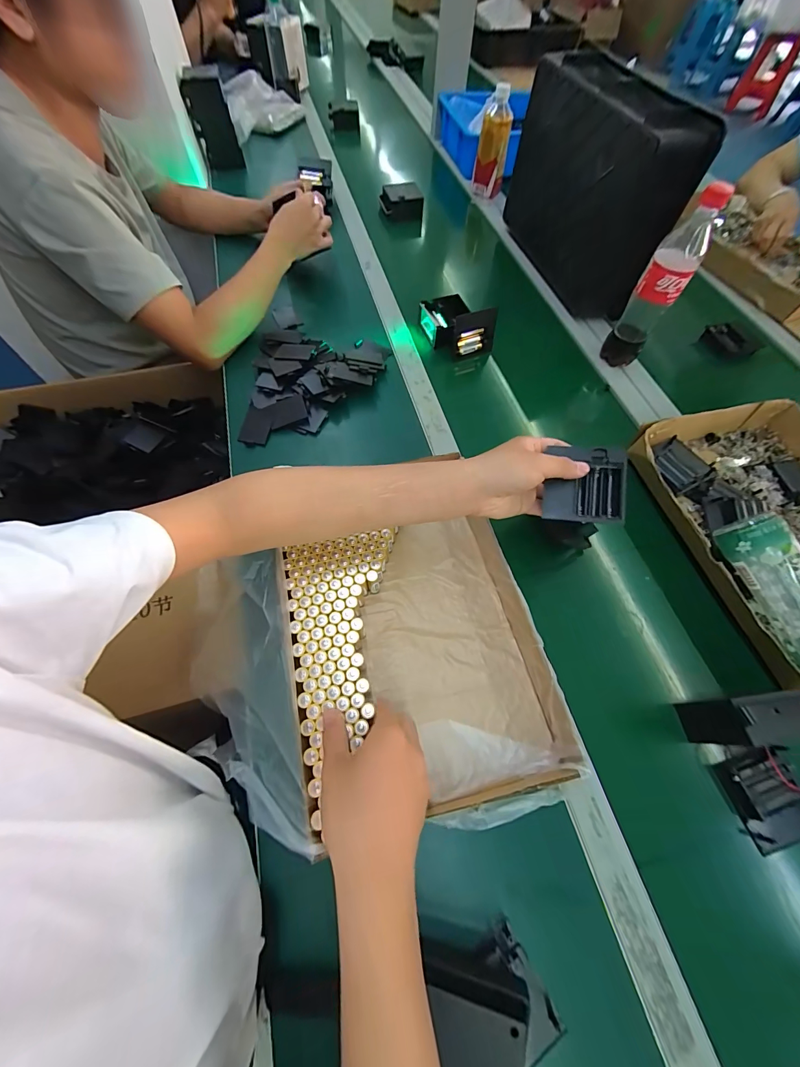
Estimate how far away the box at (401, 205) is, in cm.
90.9
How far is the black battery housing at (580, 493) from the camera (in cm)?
39.2
